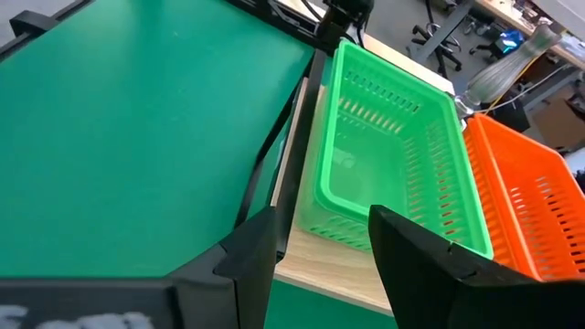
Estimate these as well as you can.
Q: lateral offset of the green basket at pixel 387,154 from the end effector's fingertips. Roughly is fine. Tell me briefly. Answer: Should be 7 centimeters to the right.
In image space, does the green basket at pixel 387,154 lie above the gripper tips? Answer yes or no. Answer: Yes.
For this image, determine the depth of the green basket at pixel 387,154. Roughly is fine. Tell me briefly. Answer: Estimated at 27 centimeters.
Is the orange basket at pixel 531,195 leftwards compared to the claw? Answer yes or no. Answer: No
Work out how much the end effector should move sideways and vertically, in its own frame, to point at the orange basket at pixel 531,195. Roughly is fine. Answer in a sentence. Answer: Move 22 centimeters to the right and 7 centimeters down.
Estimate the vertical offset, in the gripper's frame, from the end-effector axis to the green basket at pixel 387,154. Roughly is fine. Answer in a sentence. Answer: The TCP, moving up or down in the tool frame to center on the green basket at pixel 387,154, needs to go 3 centimeters down.
